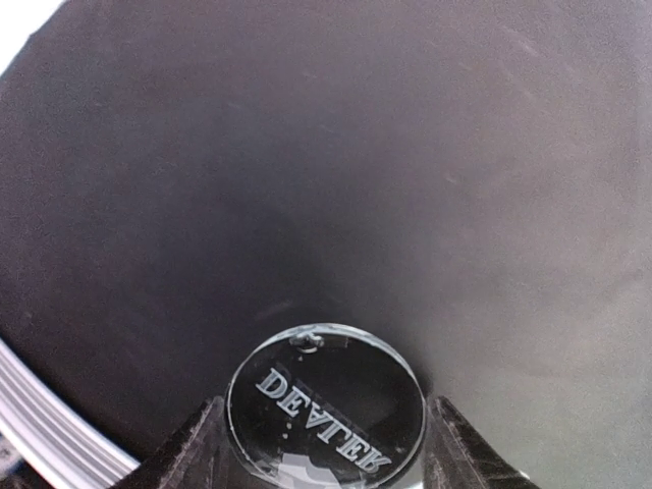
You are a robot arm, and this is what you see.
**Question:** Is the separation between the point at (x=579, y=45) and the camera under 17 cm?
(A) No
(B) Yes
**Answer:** (B) Yes

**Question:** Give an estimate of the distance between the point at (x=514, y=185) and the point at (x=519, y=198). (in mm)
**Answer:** 4 mm

